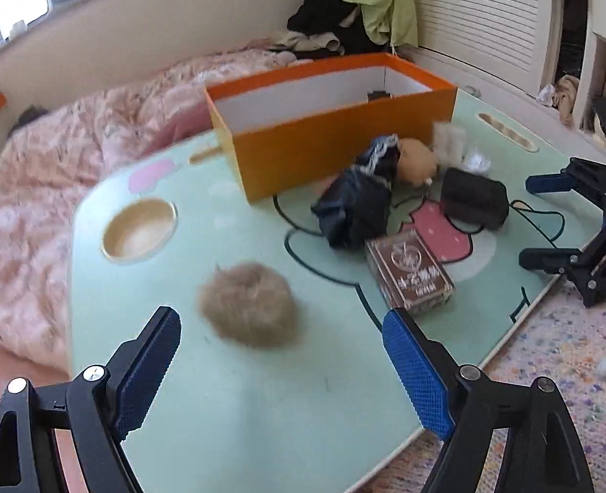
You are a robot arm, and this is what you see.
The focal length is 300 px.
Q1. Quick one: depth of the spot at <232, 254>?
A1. It's about 8.6 in away.

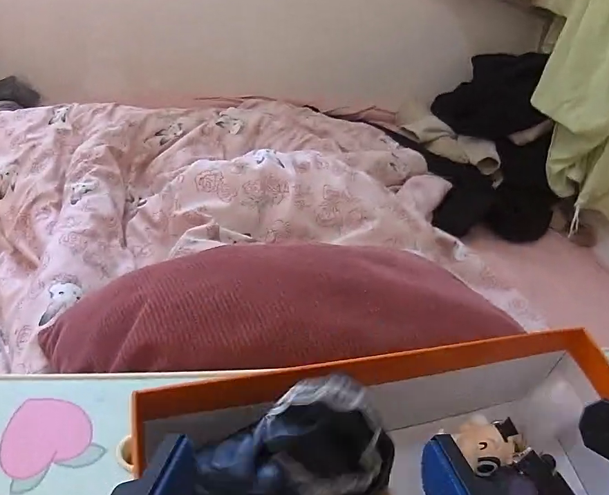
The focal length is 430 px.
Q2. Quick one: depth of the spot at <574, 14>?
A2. It's about 31.0 in away.

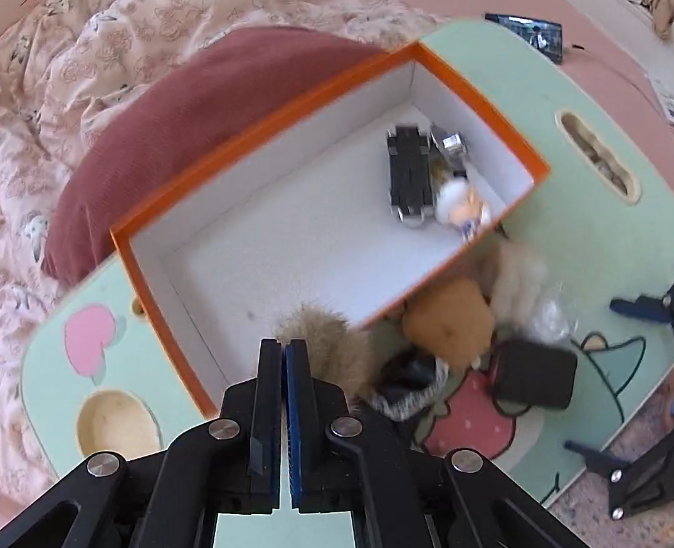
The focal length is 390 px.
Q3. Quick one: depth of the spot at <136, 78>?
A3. It's about 18.0 in away.

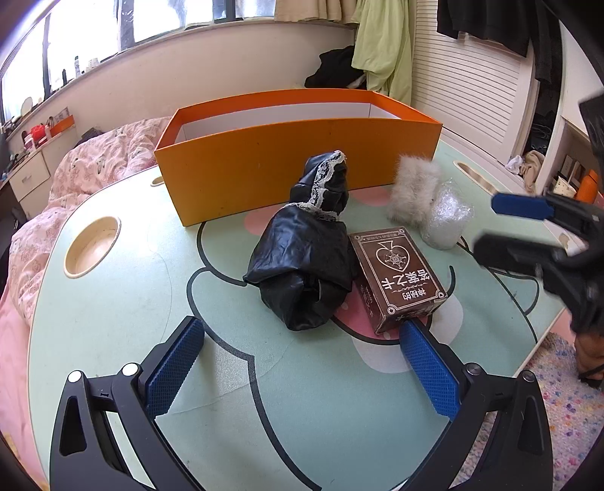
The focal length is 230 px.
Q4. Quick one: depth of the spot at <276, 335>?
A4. It's about 4.5 in away.

